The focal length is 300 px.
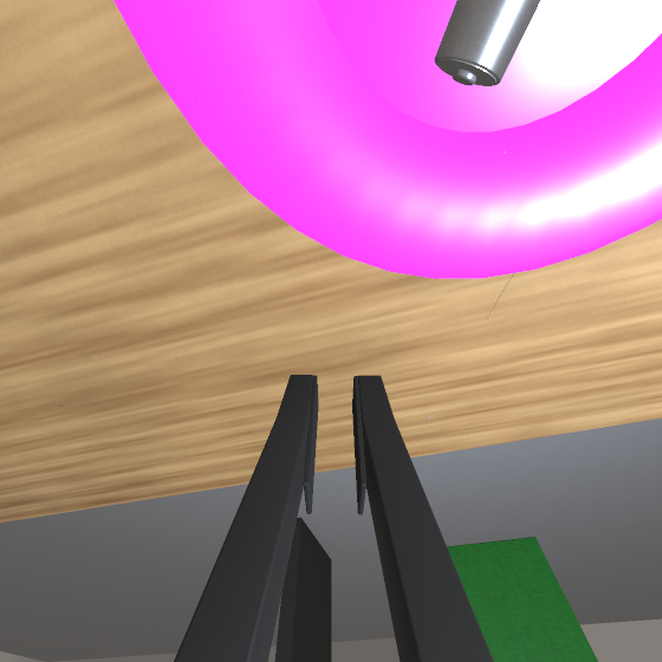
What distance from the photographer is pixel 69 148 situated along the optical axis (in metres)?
0.078

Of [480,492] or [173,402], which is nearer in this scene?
[173,402]

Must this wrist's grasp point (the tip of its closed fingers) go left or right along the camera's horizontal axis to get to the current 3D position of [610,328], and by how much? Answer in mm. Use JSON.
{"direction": "right", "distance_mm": 103}

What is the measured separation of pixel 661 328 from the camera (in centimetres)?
11.1

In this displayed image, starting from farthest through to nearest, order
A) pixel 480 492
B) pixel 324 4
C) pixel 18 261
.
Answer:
pixel 480 492 → pixel 18 261 → pixel 324 4

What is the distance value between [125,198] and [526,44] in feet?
0.348

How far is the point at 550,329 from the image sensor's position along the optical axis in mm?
111

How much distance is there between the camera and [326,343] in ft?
0.376

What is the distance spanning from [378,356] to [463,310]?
0.117ft

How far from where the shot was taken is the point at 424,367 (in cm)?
12.2

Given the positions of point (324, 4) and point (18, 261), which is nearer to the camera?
point (324, 4)

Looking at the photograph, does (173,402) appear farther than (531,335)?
Yes

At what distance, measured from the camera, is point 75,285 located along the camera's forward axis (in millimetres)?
100

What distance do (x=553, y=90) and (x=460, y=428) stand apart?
129 millimetres

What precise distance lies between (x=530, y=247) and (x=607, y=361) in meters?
0.079

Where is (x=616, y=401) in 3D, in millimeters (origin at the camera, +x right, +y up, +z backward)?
(129, -32, -134)

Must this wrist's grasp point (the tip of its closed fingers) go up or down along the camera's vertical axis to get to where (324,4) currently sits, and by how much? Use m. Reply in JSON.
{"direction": "up", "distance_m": 0.091}

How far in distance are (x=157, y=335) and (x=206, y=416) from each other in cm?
4.7

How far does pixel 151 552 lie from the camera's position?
1749 millimetres

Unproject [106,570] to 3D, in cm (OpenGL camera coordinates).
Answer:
(-144.4, -154.3, -190.5)

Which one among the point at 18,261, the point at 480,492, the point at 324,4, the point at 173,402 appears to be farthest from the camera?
the point at 480,492

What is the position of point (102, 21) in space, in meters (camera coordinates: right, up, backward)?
(-0.050, 0.068, -0.065)

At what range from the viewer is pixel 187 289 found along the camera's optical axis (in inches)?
3.98

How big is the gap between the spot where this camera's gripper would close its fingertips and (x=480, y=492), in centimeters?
160.7

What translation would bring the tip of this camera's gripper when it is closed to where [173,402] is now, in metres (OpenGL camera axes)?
(-0.073, -0.008, -0.014)

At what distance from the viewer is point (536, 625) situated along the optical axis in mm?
1386

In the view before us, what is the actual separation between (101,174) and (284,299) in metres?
0.061
